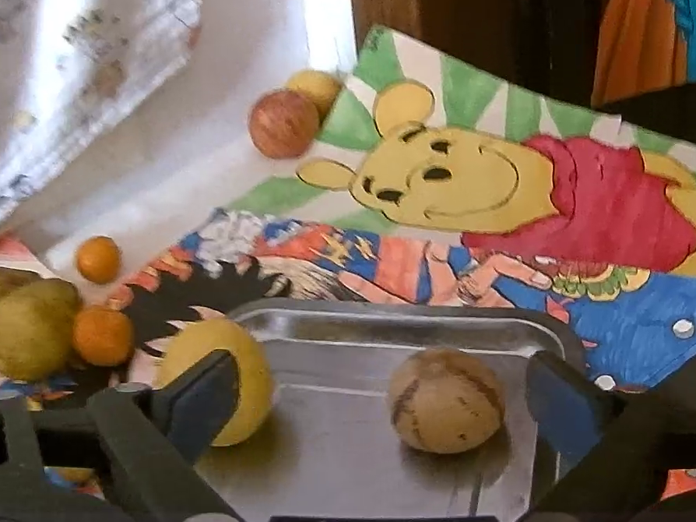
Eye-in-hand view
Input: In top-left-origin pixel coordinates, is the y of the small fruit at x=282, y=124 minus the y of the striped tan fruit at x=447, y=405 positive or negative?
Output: Negative
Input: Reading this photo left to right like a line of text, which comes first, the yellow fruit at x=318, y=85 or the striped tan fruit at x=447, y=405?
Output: The yellow fruit
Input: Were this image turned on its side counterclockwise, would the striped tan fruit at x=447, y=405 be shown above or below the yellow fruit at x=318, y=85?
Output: Above
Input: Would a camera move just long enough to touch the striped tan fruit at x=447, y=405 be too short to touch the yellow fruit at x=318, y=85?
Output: Yes
